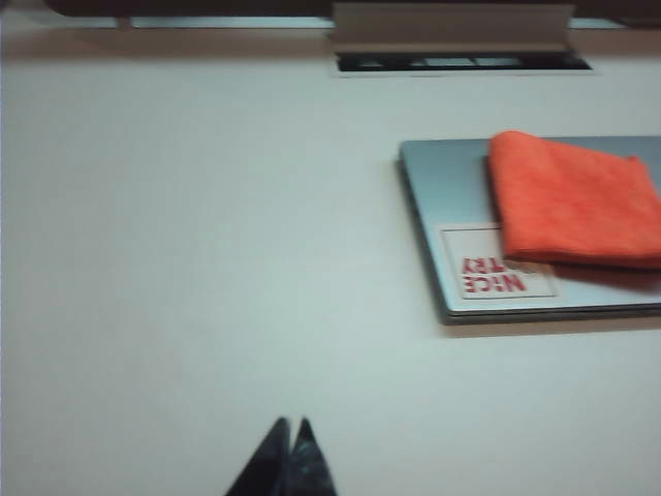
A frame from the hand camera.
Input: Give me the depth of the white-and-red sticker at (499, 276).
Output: 38.8 centimetres.
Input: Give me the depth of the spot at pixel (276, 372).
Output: 34.5 centimetres.
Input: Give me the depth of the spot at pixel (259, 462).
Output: 8.2 centimetres.
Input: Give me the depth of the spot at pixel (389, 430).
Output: 31.9 centimetres.
